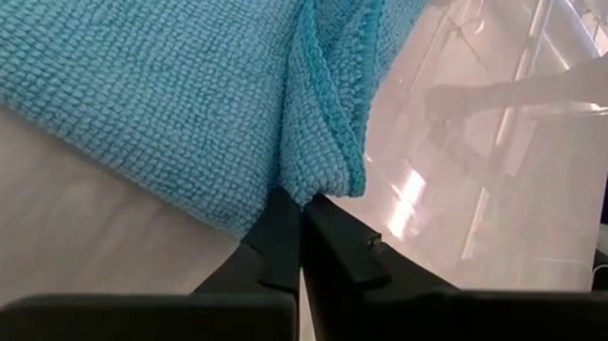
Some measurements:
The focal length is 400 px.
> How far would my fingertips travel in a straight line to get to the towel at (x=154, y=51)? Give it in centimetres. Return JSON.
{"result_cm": 5.5}
